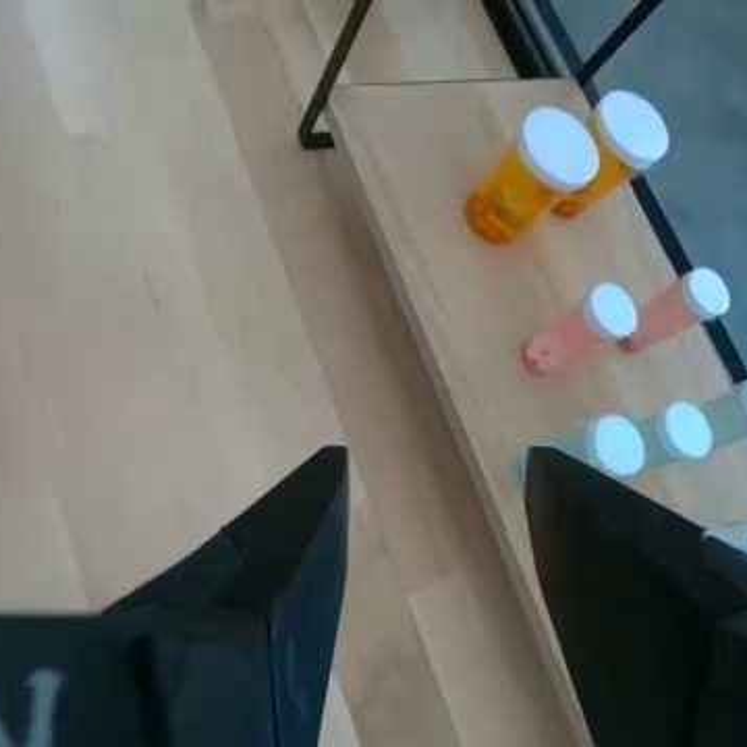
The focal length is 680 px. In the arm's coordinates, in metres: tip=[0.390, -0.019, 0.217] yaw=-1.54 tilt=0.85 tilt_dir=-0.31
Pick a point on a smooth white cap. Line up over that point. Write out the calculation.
Smooth white cap: at (706, 293)
Where the gripper would land: (209, 613)
Offset right in the image ≈ 0.220 m
Offset up in the image ≈ 0.151 m
Image right, in the arm's axes = (cos(yaw), sin(yaw)) = (cos(-1.54), sin(-1.54)) = (0.031, -1.000)
Image up, in the arm's axes = (-sin(yaw), cos(yaw)) = (1.000, 0.031)
Move = offset right * image right + offset up * image up = 0.220 * (0.031, -1.000) + 0.151 * (1.000, 0.031) = (0.158, -0.215) m
New position = tip + move = (0.390, -0.019) + (0.158, -0.215) = (0.548, -0.234) m
Length of the move = sqrt(0.158^2 + (-0.215)^2) = 0.267 m
Lined up to begin with (within 0.02 m)? 0.267 >= 0.02, so no
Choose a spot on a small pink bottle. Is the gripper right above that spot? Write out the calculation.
Small pink bottle: at (600, 322)
Where the gripper would land: (209, 613)
Offset right in the image ≈ 0.150 m
Offset up in the image ≈ 0.121 m
Image right, in the arm's axes = (cos(yaw), sin(yaw)) = (cos(-1.54), sin(-1.54)) = (0.031, -1.000)
Image up, in the arm's axes = (-sin(yaw), cos(yaw)) = (1.000, 0.031)
Move = offset right * image right + offset up * image up = 0.150 * (0.031, -1.000) + 0.121 * (1.000, 0.031) = (0.126, -0.146) m
New position = tip + move = (0.390, -0.019) + (0.126, -0.146) = (0.516, -0.165) m
Length of the move = sqrt(0.126^2 + (-0.146)^2) = 0.193 m
Lined up (within 0.02 m)? 0.193 >= 0.02, so no
